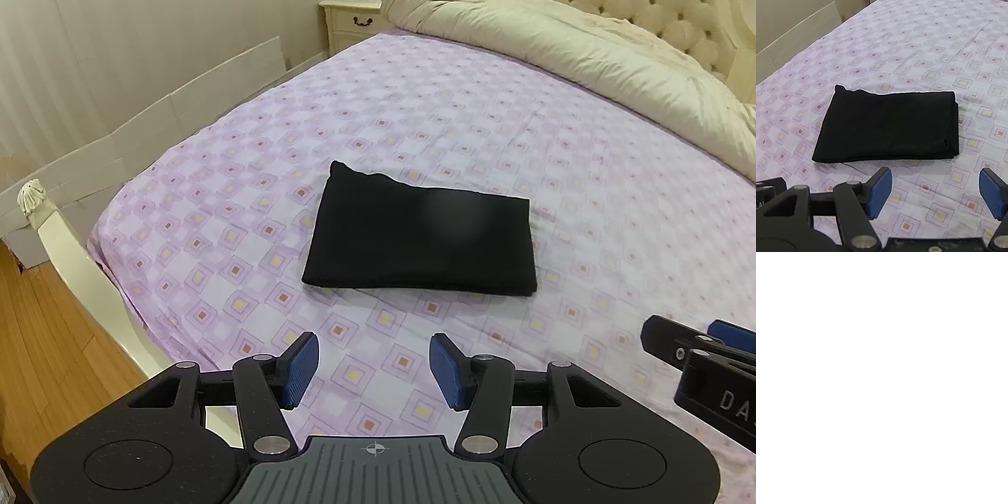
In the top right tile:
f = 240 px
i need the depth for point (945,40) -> approximately 65.7 cm
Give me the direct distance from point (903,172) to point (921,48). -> approximately 39.7 cm
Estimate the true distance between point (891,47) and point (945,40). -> approximately 16.5 cm
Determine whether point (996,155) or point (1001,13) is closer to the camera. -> point (996,155)
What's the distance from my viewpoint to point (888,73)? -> approximately 61.2 cm
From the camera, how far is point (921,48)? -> approximately 65.8 cm
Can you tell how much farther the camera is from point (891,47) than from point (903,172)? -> approximately 28.3 cm
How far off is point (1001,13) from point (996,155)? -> approximately 60.7 cm
